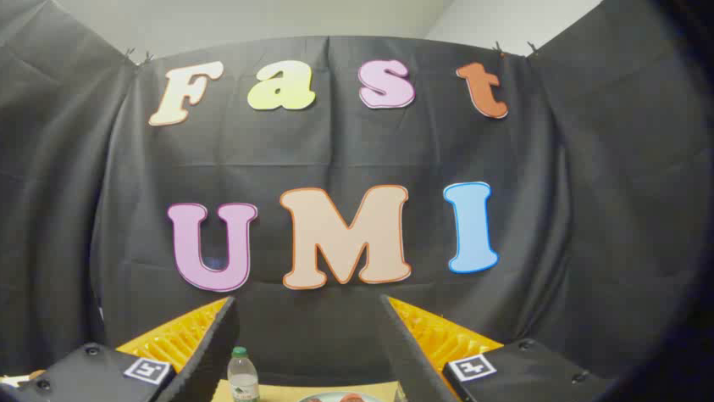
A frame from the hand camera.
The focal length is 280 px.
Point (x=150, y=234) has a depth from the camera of 26.4in.
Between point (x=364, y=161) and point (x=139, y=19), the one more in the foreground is point (x=364, y=161).
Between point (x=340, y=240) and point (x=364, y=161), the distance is 10.0in.
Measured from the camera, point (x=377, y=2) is 60.5in away.
